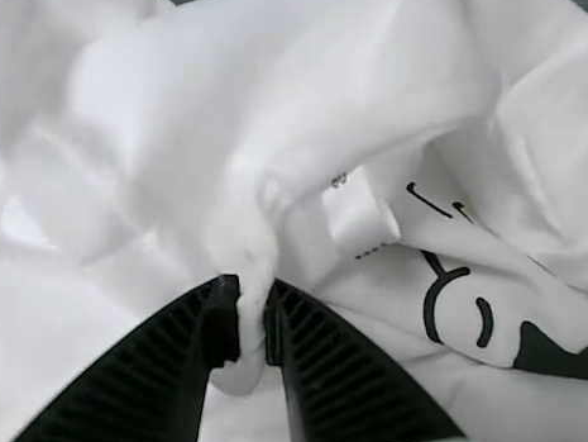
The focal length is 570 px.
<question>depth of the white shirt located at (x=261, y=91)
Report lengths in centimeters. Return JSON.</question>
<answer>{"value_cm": 14.4}</answer>
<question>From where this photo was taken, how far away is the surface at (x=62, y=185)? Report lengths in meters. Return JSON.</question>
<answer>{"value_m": 0.142}</answer>
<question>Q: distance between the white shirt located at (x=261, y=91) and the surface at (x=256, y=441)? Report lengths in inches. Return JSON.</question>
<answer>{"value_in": 3.5}</answer>
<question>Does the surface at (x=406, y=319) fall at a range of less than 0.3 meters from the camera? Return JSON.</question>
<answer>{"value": true}</answer>
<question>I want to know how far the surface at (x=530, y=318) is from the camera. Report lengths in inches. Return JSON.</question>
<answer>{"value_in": 5.8}</answer>
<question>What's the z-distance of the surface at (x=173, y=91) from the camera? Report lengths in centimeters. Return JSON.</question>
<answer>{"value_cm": 14.1}</answer>
